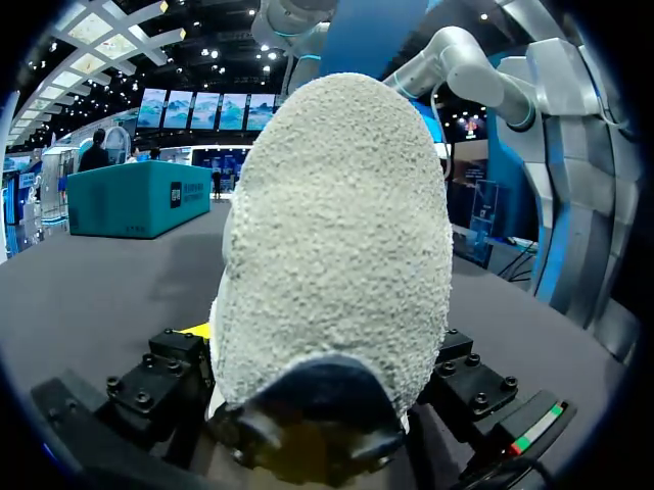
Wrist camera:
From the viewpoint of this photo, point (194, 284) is 0.192 m away.
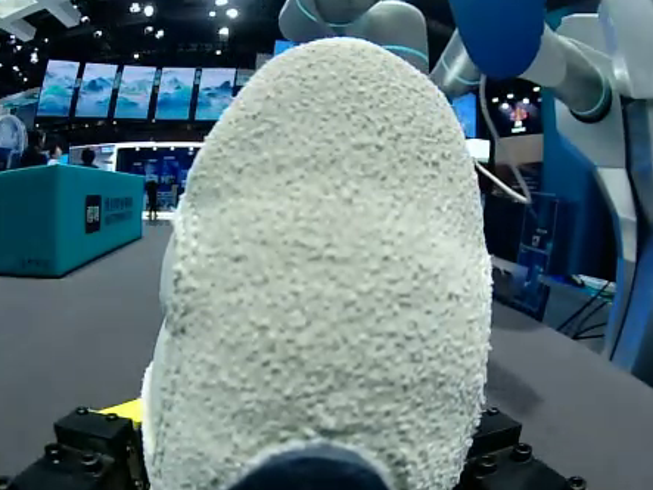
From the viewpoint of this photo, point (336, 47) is 0.059 m away.
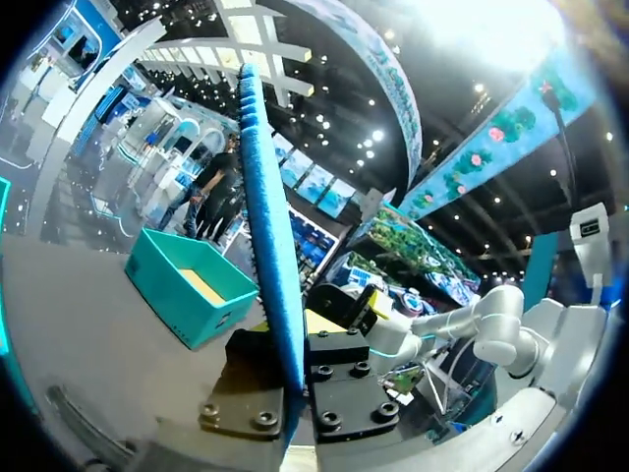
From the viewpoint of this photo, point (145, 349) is 0.265 m away.
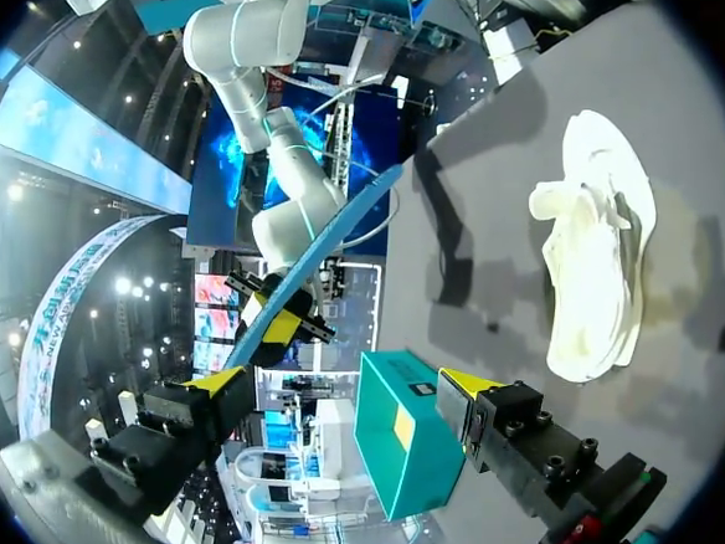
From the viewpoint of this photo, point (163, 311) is 4.721 m away.
